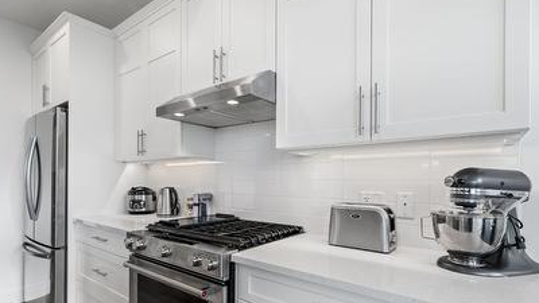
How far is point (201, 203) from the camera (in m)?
2.277
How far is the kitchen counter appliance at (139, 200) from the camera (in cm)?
266.6
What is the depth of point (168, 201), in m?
2.512
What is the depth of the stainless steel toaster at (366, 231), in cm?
138.7
